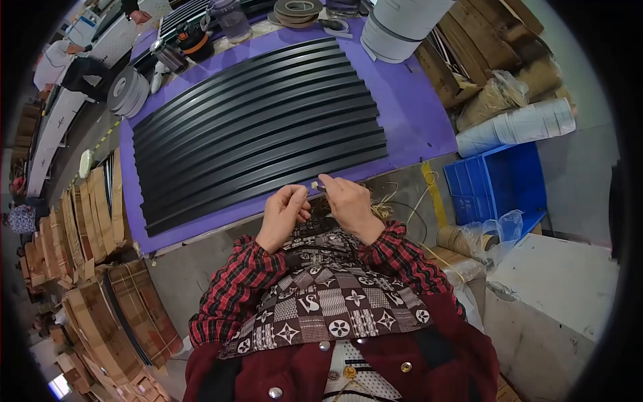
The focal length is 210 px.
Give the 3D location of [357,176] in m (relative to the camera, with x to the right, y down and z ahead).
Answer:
(0.127, -0.097, 0.554)

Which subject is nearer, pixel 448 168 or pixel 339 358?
pixel 339 358

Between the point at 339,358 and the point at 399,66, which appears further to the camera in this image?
the point at 399,66

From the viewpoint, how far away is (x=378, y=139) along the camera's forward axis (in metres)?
0.502

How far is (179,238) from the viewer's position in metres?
0.554

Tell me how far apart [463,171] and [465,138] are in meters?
0.275

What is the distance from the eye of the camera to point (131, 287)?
1049 millimetres

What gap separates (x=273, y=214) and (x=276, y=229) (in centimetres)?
2.4

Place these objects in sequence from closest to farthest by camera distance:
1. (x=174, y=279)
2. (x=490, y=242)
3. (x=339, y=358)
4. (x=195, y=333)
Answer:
(x=339, y=358) < (x=195, y=333) < (x=490, y=242) < (x=174, y=279)

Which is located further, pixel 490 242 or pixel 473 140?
pixel 473 140

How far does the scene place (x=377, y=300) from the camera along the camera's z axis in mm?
207

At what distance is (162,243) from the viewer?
1.836 feet

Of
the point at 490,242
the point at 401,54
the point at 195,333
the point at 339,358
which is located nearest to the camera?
the point at 339,358

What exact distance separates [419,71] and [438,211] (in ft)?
3.328

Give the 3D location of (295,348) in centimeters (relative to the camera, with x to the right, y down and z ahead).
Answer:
(-1.4, 12.9, 16.5)

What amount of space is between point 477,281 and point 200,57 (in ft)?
5.317

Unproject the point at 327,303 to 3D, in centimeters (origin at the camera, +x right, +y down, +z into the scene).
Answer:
(1.9, 9.9, 21.0)

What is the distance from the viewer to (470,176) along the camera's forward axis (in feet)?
3.079

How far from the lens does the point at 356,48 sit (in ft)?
1.627

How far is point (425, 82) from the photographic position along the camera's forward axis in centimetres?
50.3

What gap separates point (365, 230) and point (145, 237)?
0.720m

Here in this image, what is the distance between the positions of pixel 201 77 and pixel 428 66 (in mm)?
1415

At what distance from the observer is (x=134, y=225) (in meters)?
0.551
